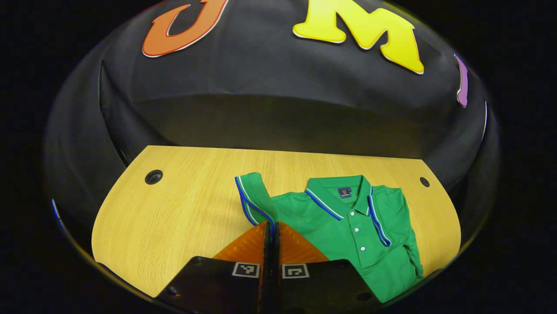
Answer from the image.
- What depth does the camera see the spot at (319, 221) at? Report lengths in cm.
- About 21 centimeters
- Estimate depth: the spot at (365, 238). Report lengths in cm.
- About 17 centimeters
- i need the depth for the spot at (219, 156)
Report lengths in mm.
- About 335 millimeters
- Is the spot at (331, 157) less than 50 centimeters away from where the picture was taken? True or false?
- True
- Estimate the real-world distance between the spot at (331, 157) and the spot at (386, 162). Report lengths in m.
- About 0.20 meters
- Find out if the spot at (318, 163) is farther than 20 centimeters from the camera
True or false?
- True
